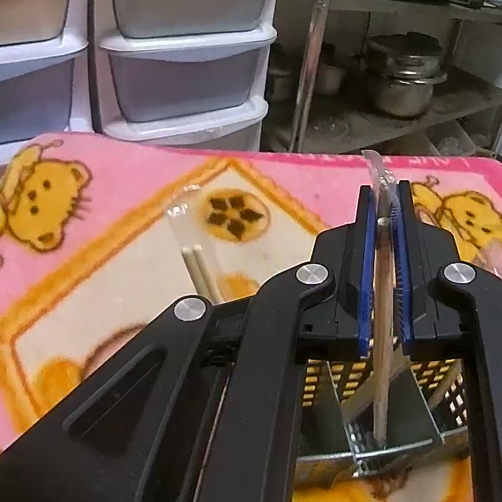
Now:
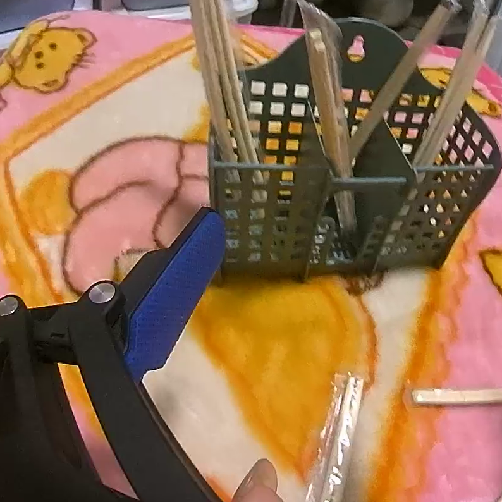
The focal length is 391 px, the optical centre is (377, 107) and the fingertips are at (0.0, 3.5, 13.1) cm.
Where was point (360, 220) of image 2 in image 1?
[390, 433]
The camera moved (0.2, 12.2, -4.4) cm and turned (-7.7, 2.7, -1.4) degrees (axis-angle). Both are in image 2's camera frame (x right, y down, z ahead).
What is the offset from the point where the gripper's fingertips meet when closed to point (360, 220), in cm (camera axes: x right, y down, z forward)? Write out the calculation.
Match in image 1: (390, 433)
Lens distortion: too large to triangulate
Depth ~ 24.8 cm
Right of the camera ~ -1.1 cm
Down from the camera ~ 7.4 cm
Offset = (right, down, depth) - fingertips = (-1.1, 7.4, 24.8) - (0.0, 3.5, 13.1) = (-1.1, 3.9, 11.7) cm
Between the fingers? no
